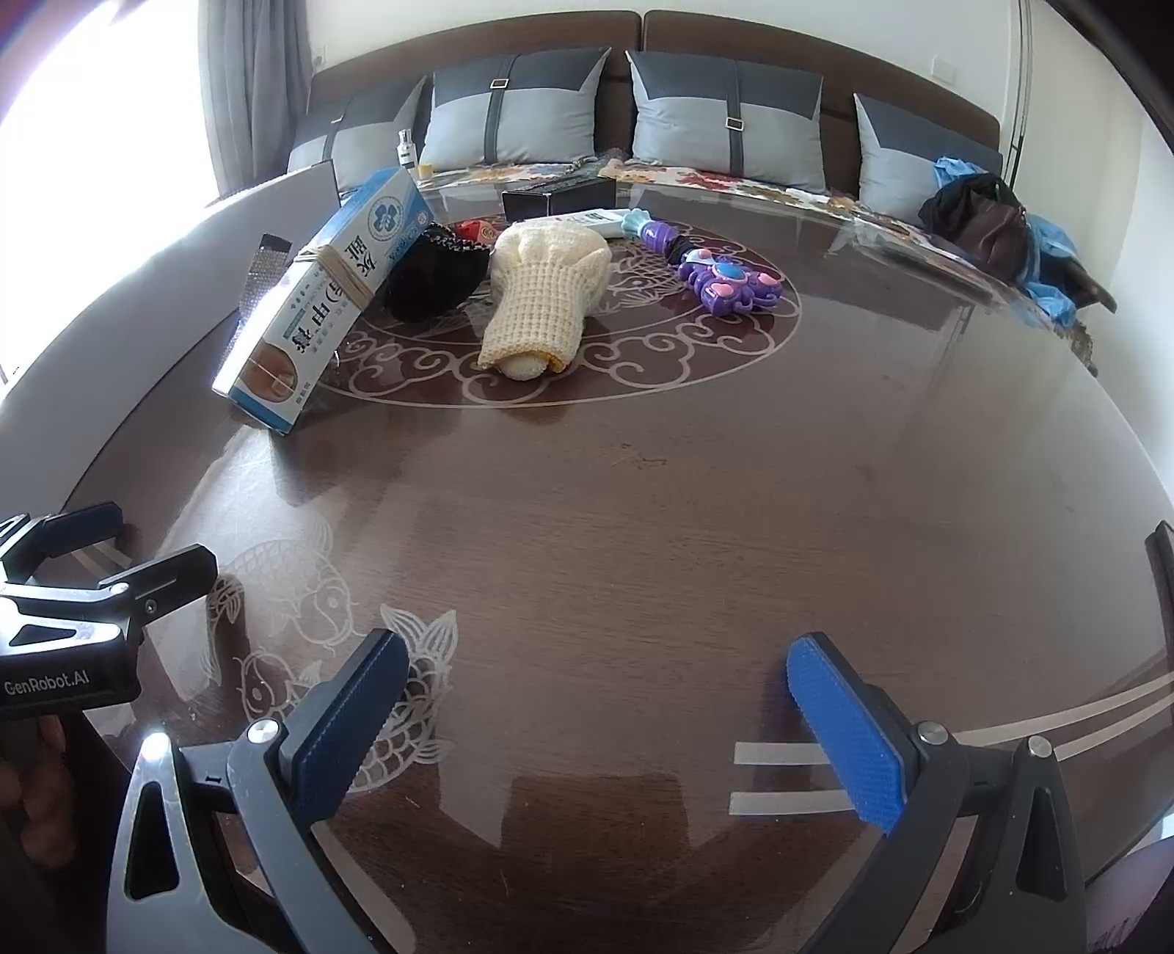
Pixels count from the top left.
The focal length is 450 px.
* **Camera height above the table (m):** 0.11
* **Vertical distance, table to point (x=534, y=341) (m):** 0.02
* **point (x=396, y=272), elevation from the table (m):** 0.04
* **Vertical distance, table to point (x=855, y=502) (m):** 0.00
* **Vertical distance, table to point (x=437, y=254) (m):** 0.04
